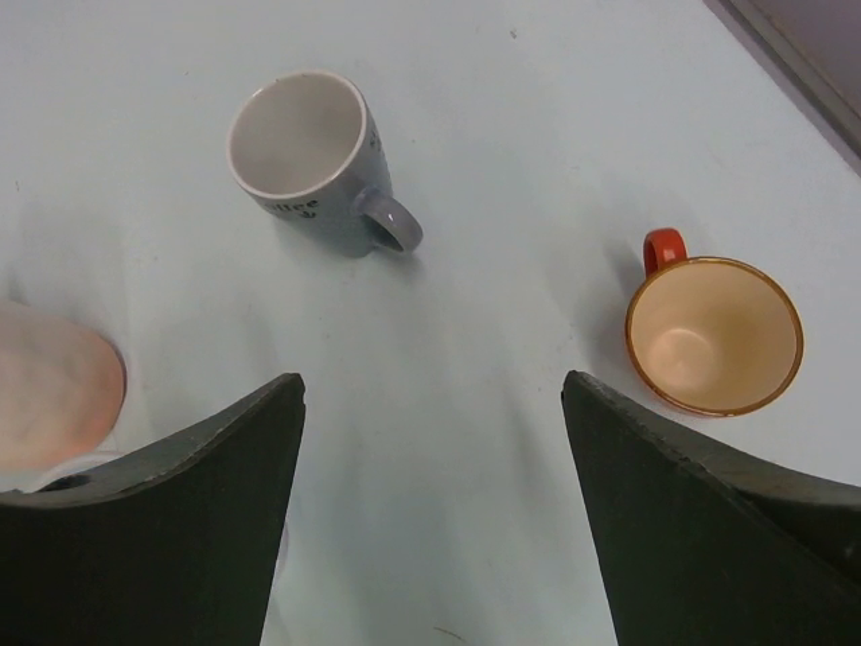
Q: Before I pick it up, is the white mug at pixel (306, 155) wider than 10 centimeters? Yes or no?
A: No
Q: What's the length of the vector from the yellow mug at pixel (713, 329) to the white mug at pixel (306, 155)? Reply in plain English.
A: The actual distance between the yellow mug at pixel (713, 329) and the white mug at pixel (306, 155) is close to 21.3 centimeters.
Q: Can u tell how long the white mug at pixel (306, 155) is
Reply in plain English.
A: Lengthwise, the white mug at pixel (306, 155) comes in at around 9.3 centimeters.
